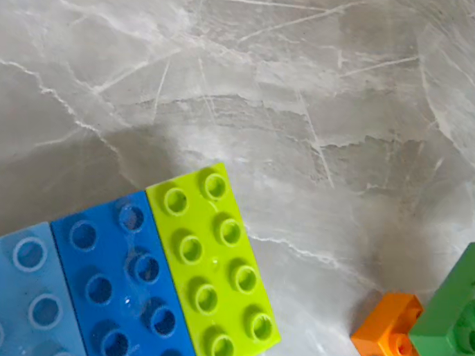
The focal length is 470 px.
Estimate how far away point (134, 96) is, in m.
0.208
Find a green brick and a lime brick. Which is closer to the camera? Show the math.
Green brick: pixel (474, 323), depth ≈ 19.1 cm
Lime brick: pixel (197, 216), depth ≈ 16.5 cm
Compare the depths: 16.5 < 19.1
Closer: lime brick
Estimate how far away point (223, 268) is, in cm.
16.4
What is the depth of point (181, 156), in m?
0.211
